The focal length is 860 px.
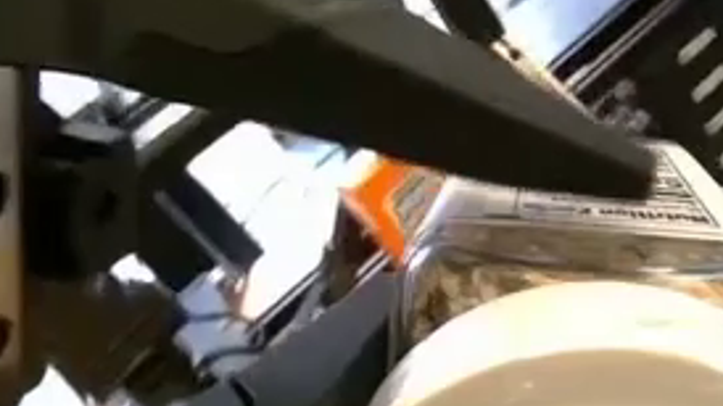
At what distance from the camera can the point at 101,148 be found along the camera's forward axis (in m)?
0.13

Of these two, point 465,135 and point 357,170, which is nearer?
point 465,135

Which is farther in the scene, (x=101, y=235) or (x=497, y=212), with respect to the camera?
(x=101, y=235)

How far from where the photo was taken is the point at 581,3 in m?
2.63

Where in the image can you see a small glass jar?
(608, 264)

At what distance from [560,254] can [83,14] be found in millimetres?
53

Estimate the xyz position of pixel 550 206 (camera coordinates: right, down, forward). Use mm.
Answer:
(20, 0, 90)

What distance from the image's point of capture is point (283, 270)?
0.81 meters

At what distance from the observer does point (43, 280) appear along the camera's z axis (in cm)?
13.0

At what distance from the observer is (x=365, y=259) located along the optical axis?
2.319 ft

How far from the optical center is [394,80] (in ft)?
0.28

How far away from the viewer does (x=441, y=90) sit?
8.5cm

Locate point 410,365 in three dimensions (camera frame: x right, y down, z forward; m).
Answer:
(0.004, 0.014, 0.073)

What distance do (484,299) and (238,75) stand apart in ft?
0.11

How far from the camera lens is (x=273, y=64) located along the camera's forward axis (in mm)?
88

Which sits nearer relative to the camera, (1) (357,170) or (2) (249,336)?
(1) (357,170)

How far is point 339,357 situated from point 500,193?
2.7 centimetres

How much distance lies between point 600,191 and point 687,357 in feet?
0.09
